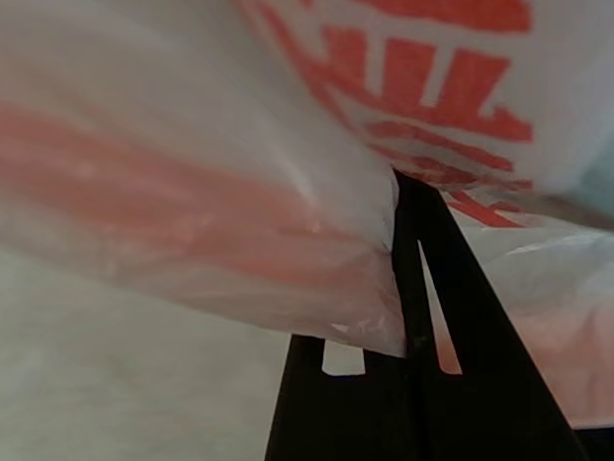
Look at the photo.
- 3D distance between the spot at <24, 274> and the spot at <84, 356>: 6.6cm
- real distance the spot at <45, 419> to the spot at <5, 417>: 2.4cm
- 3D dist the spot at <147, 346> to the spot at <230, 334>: 5.2cm
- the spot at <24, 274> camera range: 37.3cm
